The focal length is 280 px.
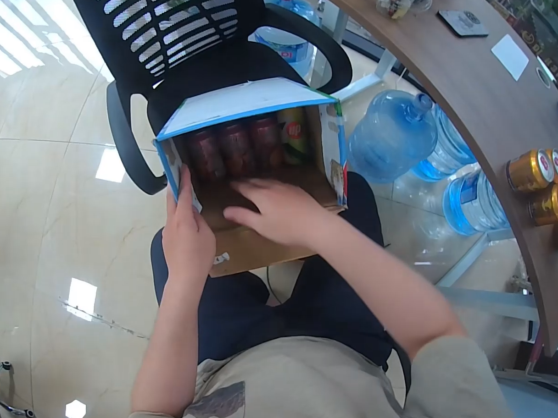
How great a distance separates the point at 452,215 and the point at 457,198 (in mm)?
90

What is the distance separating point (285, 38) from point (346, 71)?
0.45 m

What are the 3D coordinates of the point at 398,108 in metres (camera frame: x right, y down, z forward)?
(0.377, -0.314, 0.780)

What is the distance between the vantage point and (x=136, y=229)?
3.656 feet

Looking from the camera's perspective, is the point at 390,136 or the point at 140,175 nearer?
the point at 140,175

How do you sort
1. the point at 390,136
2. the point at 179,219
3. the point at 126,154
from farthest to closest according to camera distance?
1. the point at 390,136
2. the point at 126,154
3. the point at 179,219

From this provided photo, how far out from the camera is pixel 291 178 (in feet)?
1.98

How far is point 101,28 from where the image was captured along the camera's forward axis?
18.30 inches

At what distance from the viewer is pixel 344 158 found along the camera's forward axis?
416 mm

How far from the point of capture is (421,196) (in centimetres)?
124.9

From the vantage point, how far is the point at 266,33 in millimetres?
944

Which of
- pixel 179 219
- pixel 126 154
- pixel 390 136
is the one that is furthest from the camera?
pixel 390 136

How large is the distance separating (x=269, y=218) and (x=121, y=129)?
1.418 ft

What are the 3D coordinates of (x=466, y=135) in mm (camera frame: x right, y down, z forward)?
(338, -136, 409)

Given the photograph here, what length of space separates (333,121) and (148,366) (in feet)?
1.48

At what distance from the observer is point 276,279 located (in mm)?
1065

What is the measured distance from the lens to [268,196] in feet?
1.32

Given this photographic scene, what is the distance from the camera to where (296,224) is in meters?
0.37

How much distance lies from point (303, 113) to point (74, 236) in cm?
118.2

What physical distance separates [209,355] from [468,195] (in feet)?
3.50

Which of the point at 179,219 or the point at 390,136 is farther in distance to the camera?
the point at 390,136

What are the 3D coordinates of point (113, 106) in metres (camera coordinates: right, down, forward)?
(-0.398, -0.266, 0.580)
